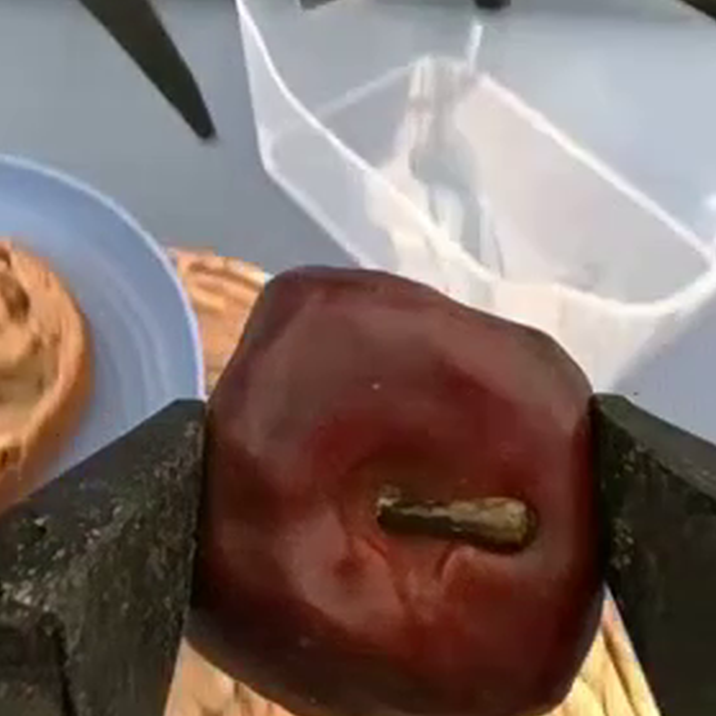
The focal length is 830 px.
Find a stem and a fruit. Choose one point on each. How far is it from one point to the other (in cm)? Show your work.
Stem: at (491, 522), depth ≈ 9.4 cm
Fruit: at (399, 588), depth ≈ 9.1 cm
Difference in the image plane ≈ 1.3 cm
Depth difference = 9.4 − 9.1 = 0.3 cm
Straight-line distance = √(difference in the image plane² + depth difference²) = √(1.3² + 0.3²) = 1.3 cm
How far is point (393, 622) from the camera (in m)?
0.089
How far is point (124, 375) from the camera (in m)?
0.258
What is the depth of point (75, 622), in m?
0.061
